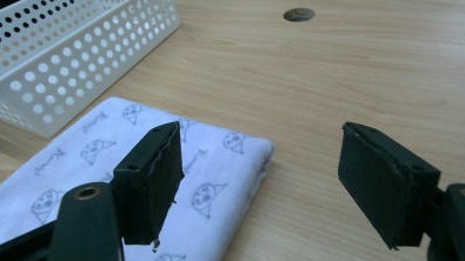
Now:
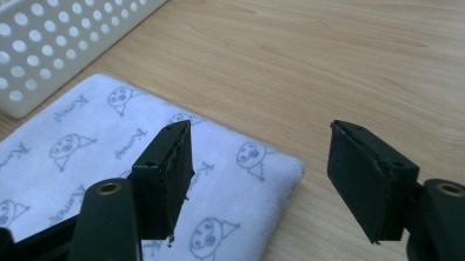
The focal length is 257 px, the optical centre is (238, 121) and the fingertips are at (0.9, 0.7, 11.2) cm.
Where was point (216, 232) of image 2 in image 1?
[210, 192]
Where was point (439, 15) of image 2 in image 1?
[377, 35]
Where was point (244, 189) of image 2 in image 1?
[229, 161]
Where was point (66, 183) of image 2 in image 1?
[96, 173]
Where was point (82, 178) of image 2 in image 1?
[108, 168]
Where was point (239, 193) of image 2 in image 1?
[226, 164]
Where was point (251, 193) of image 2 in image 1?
[234, 162]
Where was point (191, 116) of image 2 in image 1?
[187, 120]
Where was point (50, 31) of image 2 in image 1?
[64, 75]
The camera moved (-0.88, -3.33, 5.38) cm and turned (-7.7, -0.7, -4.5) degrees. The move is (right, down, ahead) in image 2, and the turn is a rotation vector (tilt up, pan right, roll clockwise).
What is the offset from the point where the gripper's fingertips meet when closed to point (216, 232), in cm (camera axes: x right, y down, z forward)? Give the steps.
Same point in image 1: (210, 192)
Lens distortion: small
Corrected for the turn = (210, 192) rotated by (7.7, 0.7, 4.5) degrees = (210, 154)
Shift in y = 154 - 232 = -78 px
Pixels from centre = 154 - 121 = 33 px
Depth = (focal length × move down - pixels from centre × move ahead) / shift = (257 × (-3.33) - 33 × 5.38) / (-78) = (-855.81 - 177.54) / (-78) = -1033.35 / (-78) = 13.2 cm
Right of the camera = (x - centre x) × depth / focal length = (216 - 238) × 13.2 / 257 = -1.1 cm
Down from the camera = (y - centre y) × depth / focal length = (232 - 121) × 13.2 / 257 = 5.7 cm
From the fingertips = (right, down, depth) - fingertips = (-1.1, 5.7, 13.2) - (0.9, 0.7, 11.2) = (-2.0, 5.0, 2.0) cm
Between the fingers? no
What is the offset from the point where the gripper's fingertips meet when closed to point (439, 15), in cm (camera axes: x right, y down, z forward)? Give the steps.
Same point in image 1: (377, 35)
Lens distortion: small
Corrected for the turn = (377, 35) rotated by (7.7, 0.7, 4.5) degrees = (397, 6)
Shift in x = 397 - 439 = -42 px
Pixels from centre = 397 - 238 = 159 px
Depth = (focal length × move right - pixels from centre × move ahead) / shift = (257 × (-0.88) - 159 × 5.38) / (-42) = (-226.16 - 855.42) / (-42) = -1081.58 / (-42) = 25.8 cm
Right of the camera ≈ 20.5 cm
Down from the camera ≈ -10.8 cm
From the fingertips = (right, down, depth) - fingertips = (20.5, -10.8, 25.8) - (0.9, 0.7, 11.2) = (19.6, -11.5, 14.6) cm
Between the fingers? no
